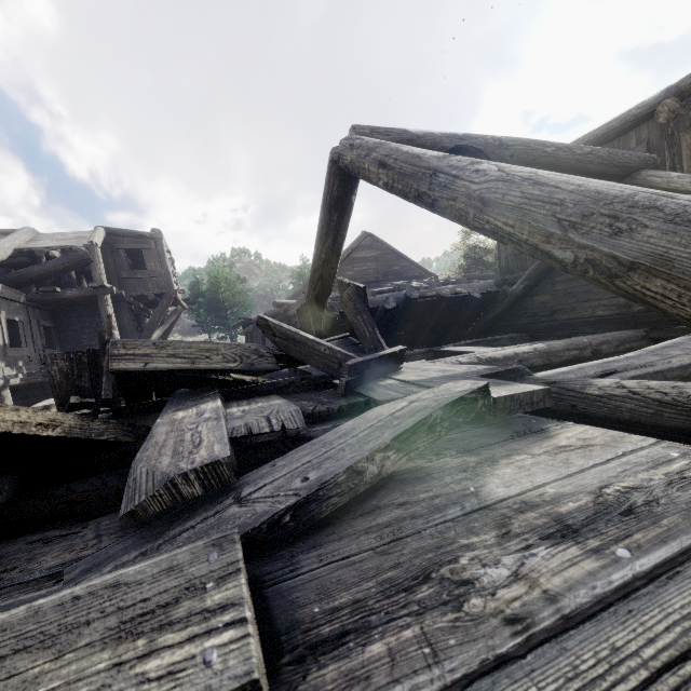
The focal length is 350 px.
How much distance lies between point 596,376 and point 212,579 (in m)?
2.71

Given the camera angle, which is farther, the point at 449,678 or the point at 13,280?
the point at 13,280

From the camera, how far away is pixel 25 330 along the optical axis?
12.0m

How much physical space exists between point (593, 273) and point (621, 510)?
1.02 m

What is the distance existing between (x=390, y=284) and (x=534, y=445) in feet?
56.7

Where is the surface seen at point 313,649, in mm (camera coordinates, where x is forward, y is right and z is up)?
(678, -63, -597)

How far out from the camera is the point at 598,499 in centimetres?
106

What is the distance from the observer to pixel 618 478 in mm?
1163

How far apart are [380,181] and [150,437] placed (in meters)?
2.94

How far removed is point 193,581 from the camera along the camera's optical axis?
0.71 metres

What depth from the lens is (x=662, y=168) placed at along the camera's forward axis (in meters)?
7.21

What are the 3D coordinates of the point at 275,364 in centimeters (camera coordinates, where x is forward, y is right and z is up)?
(272, -55, -15)

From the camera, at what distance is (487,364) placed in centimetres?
446

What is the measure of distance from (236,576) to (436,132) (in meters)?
5.41

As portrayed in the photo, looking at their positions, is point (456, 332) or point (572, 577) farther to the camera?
point (456, 332)

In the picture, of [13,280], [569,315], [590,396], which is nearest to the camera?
[590,396]

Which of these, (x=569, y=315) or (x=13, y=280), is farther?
(x=13, y=280)

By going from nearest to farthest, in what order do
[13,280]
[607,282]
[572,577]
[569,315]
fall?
[572,577] < [607,282] < [569,315] < [13,280]

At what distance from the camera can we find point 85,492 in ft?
4.94

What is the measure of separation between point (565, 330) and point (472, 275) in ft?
52.2

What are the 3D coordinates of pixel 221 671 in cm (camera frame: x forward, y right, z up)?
(51, -18, -48)

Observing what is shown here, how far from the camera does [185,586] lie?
0.70 metres

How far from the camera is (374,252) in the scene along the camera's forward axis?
65.1ft
